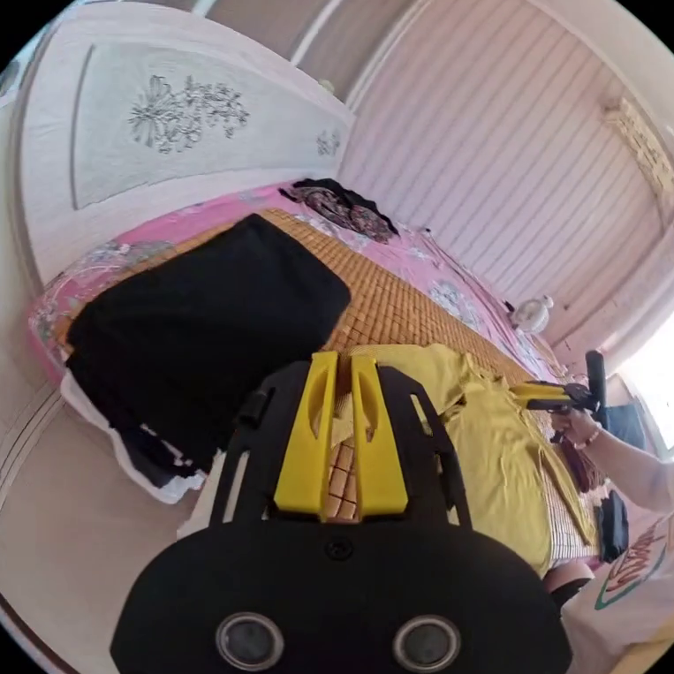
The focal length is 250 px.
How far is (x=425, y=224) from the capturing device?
174.6 centimetres

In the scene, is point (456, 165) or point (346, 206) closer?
point (346, 206)

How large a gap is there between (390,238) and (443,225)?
799mm

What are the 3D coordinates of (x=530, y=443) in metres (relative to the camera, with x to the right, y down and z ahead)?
(0.577, 0.309, 0.559)

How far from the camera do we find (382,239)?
1.112m

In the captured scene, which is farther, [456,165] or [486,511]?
[456,165]

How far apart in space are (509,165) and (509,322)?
1133 mm

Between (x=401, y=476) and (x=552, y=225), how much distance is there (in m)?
2.259

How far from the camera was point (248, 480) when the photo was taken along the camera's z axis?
0.062 metres

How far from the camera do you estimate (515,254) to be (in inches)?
63.70

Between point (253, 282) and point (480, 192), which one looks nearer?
point (253, 282)

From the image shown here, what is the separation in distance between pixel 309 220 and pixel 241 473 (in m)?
0.979

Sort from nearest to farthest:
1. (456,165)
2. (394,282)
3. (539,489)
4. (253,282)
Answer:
(253,282) < (539,489) < (394,282) < (456,165)

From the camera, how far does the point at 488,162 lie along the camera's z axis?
1.287 metres

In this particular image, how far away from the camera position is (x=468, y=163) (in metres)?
1.351

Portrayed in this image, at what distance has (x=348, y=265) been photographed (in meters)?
0.784

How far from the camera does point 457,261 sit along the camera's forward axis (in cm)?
169.6

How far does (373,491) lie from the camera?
2.37 inches

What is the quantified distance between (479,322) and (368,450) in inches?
45.20

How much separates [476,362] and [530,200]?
1558 mm

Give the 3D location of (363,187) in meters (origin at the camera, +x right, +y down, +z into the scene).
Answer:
(0.190, -1.139, 1.706)

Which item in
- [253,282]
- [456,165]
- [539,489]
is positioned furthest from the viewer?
[456,165]

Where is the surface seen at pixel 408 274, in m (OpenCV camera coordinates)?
(0.292, -0.261, 0.982)
